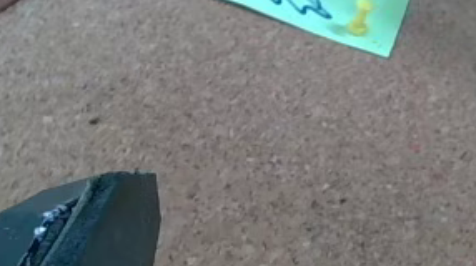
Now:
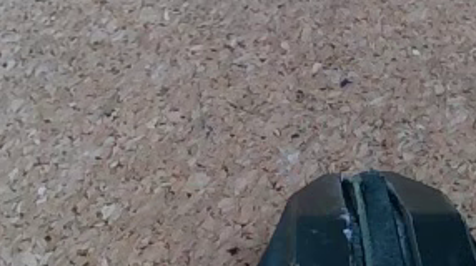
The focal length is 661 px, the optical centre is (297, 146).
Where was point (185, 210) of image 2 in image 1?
out of view
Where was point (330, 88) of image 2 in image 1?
[333, 202]
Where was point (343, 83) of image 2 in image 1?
[341, 200]
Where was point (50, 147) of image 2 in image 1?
hidden
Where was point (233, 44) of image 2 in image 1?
[274, 160]
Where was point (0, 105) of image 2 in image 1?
hidden
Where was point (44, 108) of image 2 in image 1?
hidden
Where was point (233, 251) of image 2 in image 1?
out of view
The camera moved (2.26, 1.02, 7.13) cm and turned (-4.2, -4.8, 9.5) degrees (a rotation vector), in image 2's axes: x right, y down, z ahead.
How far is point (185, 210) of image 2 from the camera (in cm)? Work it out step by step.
Match in image 1: out of view, so can't triangulate
Depth by eye ≈ 11.0 cm
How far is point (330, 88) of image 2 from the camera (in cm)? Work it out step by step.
Match in image 1: (333, 202)
Lens distortion: small
Corrected for the turn = (333, 202) rotated by (4.2, 4.8, -9.5) degrees = (393, 143)
Parallax in x = 393 − 330 = 63 px
Pixels from centre = 393 − 297 = 96 px
Depth = (focal length × move right − pixels from centre × move ahead) ÷ parallax = (661 × 2.26 − 96 × 7.13) ÷ 63 = (1493.86 − 684.48) ÷ 63 = 809.38 ÷ 63 = 12.8 cm
